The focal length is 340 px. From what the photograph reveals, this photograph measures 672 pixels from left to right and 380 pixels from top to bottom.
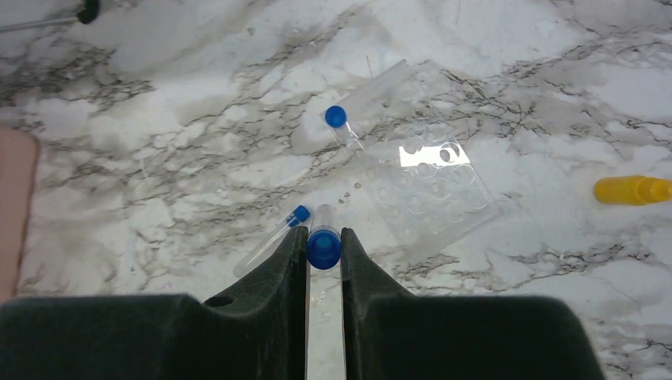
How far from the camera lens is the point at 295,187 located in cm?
29.6

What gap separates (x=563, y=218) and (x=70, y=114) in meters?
0.448

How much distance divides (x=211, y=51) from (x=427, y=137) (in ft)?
0.672

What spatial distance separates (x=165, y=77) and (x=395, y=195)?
0.768ft

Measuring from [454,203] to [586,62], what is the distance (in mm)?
148

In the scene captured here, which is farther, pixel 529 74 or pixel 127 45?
pixel 127 45

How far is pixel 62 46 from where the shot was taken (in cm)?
32.8

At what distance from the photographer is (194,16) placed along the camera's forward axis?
1.015ft

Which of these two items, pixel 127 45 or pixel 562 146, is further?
pixel 127 45

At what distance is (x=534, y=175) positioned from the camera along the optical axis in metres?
0.269

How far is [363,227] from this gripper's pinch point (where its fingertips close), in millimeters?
142

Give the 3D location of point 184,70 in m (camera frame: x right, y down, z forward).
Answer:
(-0.140, -0.111, 0.311)

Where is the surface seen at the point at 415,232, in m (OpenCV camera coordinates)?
(0.064, 0.033, 0.282)

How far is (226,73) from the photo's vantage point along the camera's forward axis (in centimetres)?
30.5

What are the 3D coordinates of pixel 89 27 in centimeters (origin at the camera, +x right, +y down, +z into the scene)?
(-23.7, -15.7, 32.4)

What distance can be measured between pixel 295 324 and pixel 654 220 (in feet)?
0.989

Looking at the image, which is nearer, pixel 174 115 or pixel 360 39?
pixel 360 39

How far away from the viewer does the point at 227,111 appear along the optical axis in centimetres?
30.5

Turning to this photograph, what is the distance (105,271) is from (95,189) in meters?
0.078

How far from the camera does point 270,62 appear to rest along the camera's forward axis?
0.982ft

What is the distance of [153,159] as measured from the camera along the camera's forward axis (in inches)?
12.40

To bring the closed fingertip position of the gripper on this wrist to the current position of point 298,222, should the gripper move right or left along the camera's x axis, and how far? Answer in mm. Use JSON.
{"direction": "left", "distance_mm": 28}

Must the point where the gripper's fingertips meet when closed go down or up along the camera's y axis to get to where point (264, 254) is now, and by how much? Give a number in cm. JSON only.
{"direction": "down", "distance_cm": 3.6}

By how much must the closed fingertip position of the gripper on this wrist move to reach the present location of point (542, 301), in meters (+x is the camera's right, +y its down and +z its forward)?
(0.025, -0.008, -0.116)

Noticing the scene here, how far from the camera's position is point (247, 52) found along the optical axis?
0.992 feet
